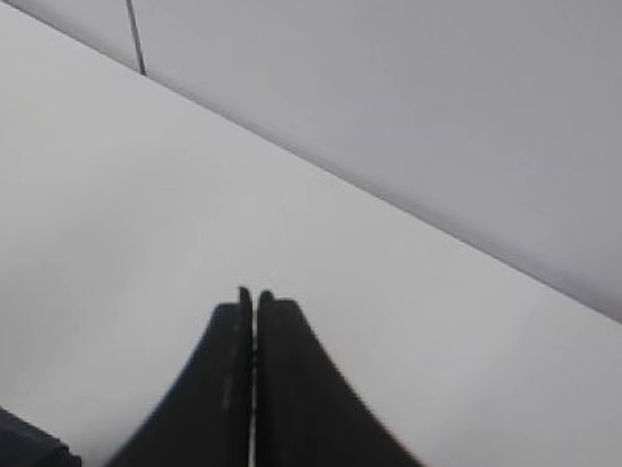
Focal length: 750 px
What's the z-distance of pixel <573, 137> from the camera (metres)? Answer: 0.315
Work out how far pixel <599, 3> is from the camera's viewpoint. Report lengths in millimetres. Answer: 270
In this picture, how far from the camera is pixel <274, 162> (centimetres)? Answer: 42.5
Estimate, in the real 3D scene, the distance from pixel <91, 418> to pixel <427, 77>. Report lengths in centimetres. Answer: 21.1
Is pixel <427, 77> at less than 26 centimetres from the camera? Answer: Nope.
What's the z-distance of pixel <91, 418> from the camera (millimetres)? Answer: 330
